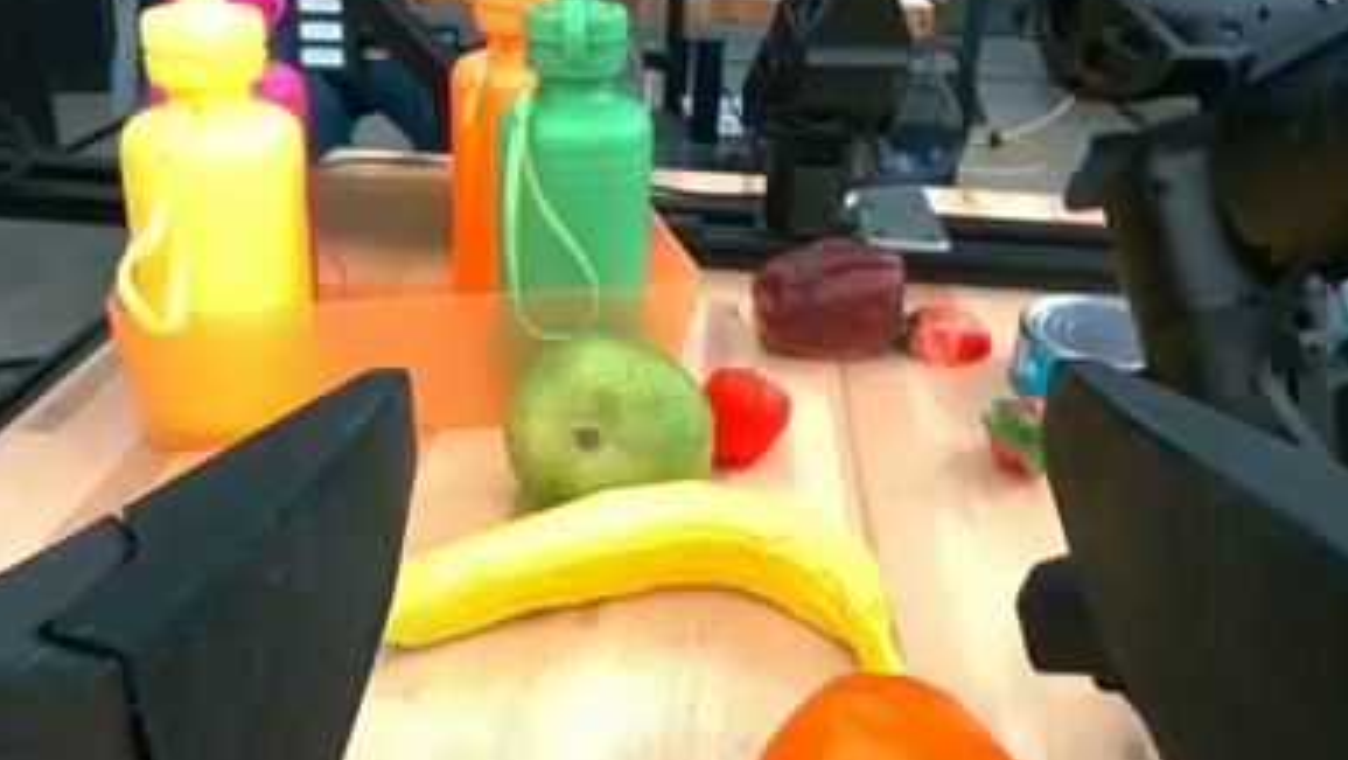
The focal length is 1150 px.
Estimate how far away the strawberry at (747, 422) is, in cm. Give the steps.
Physical span ≈ 4.2 cm
Edge pixels: (747, 369), (747, 467)
Span in the image = 467 - 369 = 98 px
Distance = focal length · physical span / span in the image = 1150 · 4.2 / 98 = 49.3 cm
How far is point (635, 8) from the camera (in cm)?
163.6
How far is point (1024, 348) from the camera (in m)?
0.56
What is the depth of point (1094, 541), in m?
0.10
